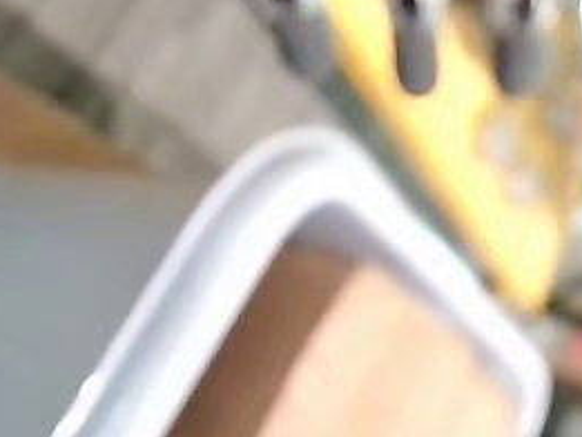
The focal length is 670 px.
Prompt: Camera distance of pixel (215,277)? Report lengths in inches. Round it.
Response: 10in

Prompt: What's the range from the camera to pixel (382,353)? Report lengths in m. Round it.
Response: 0.31m

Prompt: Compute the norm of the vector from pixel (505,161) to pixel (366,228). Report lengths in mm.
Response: 653mm

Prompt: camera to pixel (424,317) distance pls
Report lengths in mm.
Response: 329mm

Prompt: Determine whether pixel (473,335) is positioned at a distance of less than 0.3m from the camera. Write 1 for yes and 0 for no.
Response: 0

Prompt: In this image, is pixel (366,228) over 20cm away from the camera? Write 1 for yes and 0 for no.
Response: 1

